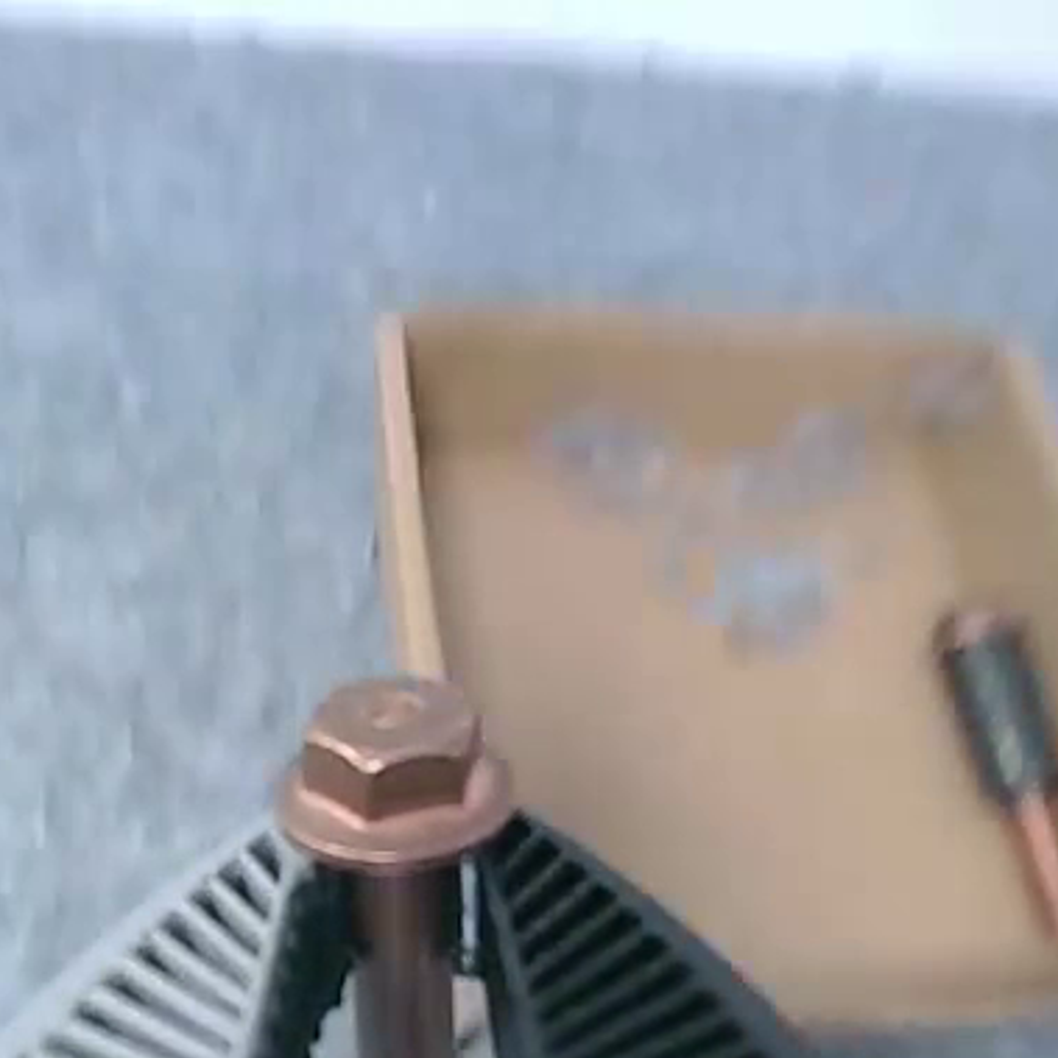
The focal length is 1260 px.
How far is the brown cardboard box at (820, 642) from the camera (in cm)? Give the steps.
Real size: about 15.4 cm
Endpoints: (814, 318), (827, 1019)
Size in pixels = sqrt((827 - 814)^2 + (1019 - 318)^2) = 701 px
Depth = focal length * real size / size in pixels = 1260 * 15.4 / 701 = 27.7 cm
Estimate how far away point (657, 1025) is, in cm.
9.7
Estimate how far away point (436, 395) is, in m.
0.285
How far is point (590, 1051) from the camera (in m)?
0.094
